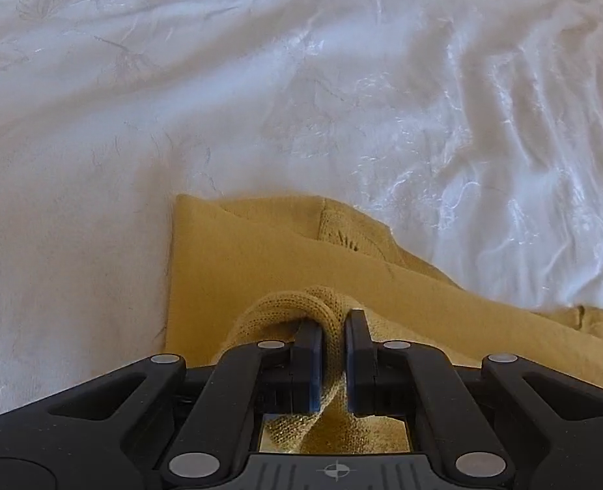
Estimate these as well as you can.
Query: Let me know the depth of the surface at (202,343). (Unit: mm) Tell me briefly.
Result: Relative to the camera, the surface at (202,343) sits at a depth of 216 mm.
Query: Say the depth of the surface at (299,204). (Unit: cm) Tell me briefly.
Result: From where the picture was taken, the surface at (299,204) is about 27.3 cm away.
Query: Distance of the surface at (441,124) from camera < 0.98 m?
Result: Yes
